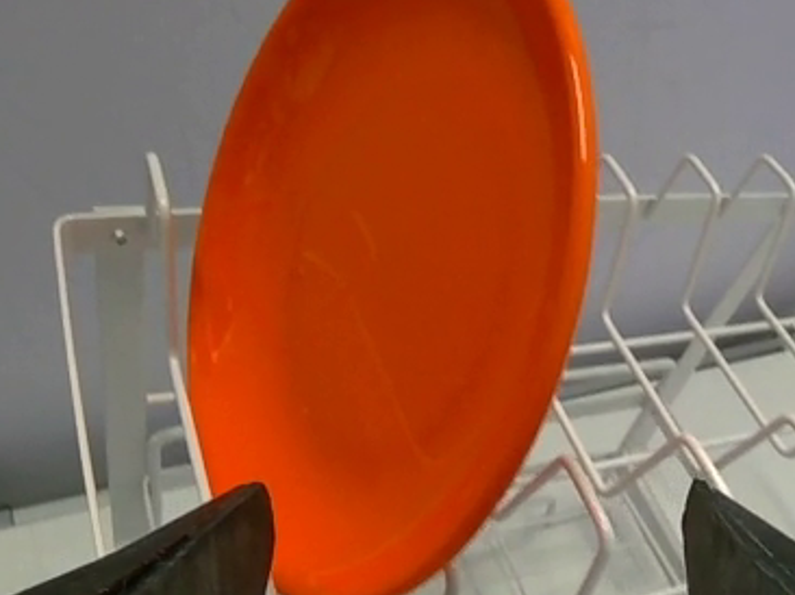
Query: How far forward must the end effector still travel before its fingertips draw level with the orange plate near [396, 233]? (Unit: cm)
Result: 6.9
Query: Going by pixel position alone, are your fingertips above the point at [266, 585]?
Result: yes
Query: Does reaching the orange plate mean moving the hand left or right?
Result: left
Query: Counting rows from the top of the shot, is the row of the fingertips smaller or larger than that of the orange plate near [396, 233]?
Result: larger
